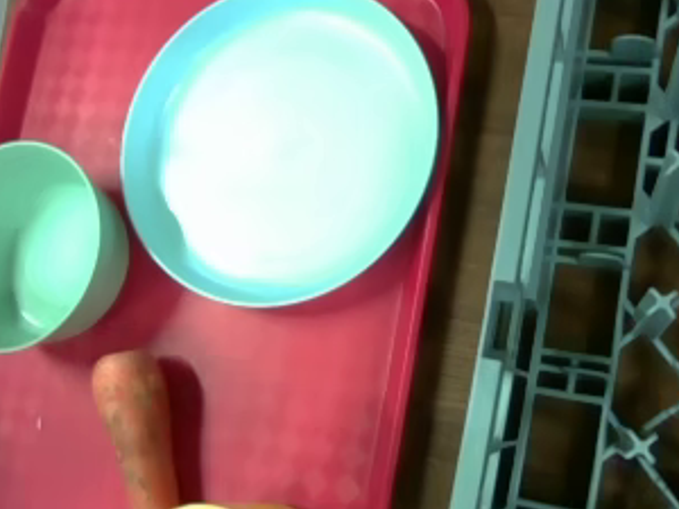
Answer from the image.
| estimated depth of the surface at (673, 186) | 29 cm |
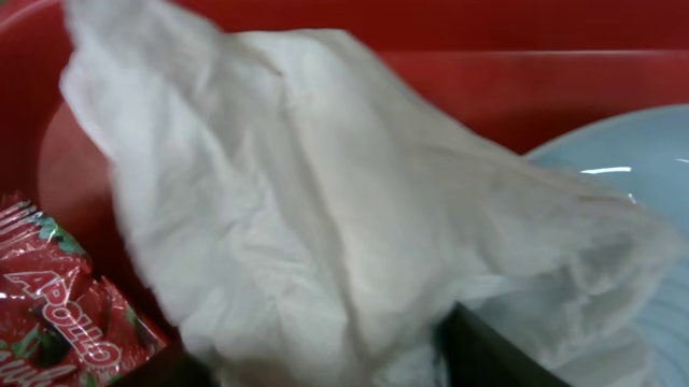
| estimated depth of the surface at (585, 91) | 10 cm |
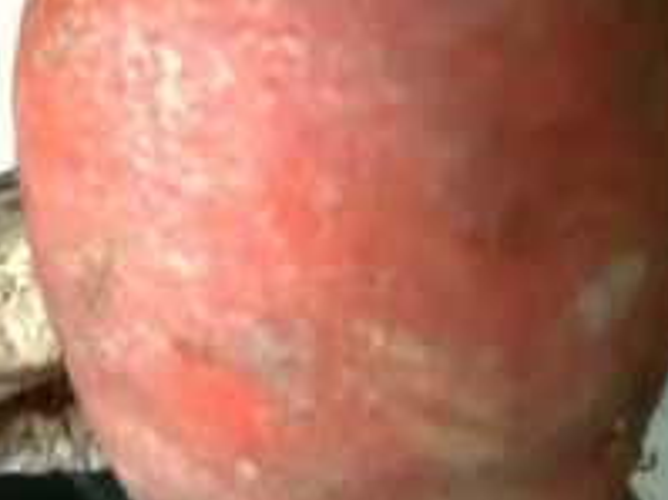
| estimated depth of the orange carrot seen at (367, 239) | 5 cm |
